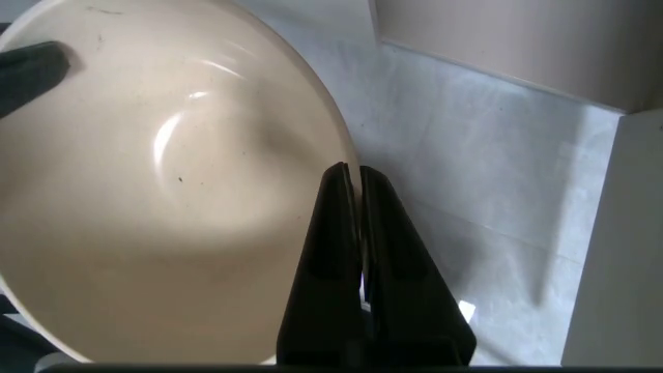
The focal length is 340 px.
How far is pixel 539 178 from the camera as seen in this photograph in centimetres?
62.0

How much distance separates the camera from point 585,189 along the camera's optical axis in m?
0.603

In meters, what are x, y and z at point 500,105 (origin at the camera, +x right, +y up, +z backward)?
(0.320, 0.151, -0.628)

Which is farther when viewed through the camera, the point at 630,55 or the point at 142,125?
the point at 630,55

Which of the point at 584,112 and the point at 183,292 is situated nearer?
the point at 183,292

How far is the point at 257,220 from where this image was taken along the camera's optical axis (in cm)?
18.2

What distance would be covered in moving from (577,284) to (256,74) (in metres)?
0.711

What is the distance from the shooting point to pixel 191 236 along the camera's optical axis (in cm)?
18.3

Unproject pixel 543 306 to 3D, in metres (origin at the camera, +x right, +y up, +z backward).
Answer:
(0.403, -0.226, -0.633)

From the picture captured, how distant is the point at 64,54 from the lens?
140 mm

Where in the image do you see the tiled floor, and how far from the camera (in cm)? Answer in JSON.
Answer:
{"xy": [487, 165], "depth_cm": 64.0}

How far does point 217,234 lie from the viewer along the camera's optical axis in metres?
0.185

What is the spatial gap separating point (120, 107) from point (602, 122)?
28.60 inches

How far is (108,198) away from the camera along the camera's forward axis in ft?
0.563

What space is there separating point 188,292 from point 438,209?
570 millimetres

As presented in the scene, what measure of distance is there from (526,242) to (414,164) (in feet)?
0.830

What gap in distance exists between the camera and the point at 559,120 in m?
0.607

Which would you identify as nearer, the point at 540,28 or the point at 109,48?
the point at 109,48
